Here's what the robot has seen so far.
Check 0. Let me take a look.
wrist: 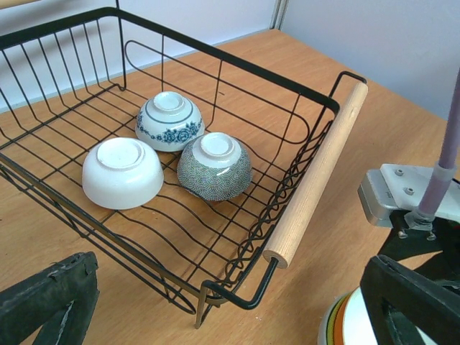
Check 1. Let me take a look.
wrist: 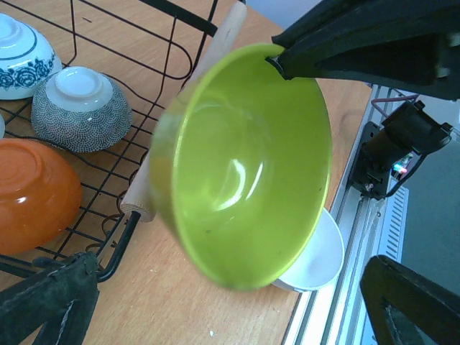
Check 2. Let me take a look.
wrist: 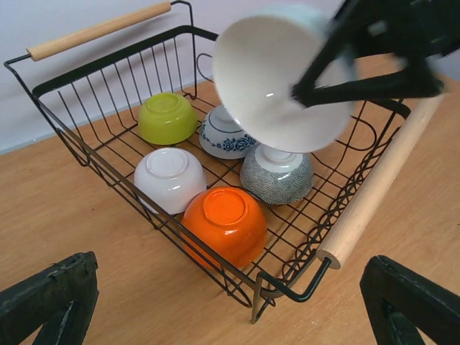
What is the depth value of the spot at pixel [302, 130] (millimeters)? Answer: 253 mm from the camera.
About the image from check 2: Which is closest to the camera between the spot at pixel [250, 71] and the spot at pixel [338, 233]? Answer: The spot at pixel [338, 233], by the look of it.
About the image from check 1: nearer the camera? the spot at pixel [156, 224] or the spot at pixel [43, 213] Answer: It looks like the spot at pixel [43, 213] is nearer.
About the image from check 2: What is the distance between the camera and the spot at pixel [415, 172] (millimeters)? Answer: Roughly 478 mm.
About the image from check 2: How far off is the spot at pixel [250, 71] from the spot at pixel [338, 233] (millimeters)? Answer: About 146 mm.
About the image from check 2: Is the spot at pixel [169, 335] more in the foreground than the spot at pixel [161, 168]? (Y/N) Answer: Y
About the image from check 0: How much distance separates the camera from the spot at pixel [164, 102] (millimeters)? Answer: It's 448 mm away.
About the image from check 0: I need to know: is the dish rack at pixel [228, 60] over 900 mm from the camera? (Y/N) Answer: N
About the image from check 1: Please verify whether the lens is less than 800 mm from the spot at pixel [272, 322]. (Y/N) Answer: Y
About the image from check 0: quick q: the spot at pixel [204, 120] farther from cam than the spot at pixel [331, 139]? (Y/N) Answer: Y
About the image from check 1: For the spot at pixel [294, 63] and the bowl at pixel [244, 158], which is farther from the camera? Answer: Looks like the bowl at pixel [244, 158].
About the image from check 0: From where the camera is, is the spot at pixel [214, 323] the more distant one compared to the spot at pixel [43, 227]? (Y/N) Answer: N
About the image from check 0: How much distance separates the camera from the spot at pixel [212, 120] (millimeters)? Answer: Somewhere near 542 mm.
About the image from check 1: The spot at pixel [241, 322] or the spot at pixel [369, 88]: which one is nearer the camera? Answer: The nearer one is the spot at pixel [241, 322].
